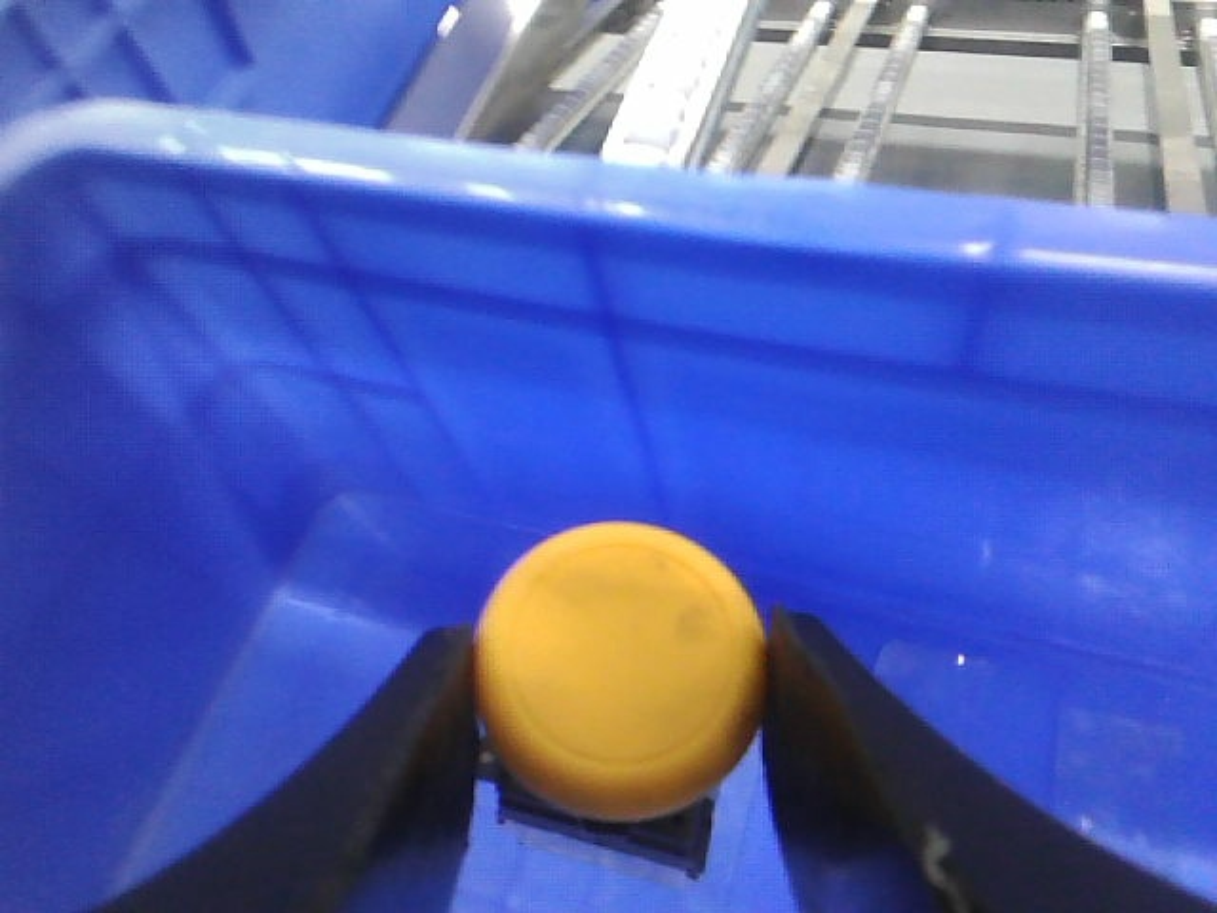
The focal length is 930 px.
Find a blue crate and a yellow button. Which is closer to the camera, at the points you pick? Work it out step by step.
Blue crate: pixel (324, 366), depth ≈ 25.5 cm
Yellow button: pixel (618, 655), depth ≈ 11.6 cm
Comparison: 11.6 < 25.5
Closer: yellow button
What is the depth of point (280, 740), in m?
0.288
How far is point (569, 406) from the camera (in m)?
0.228
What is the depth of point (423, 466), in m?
0.293
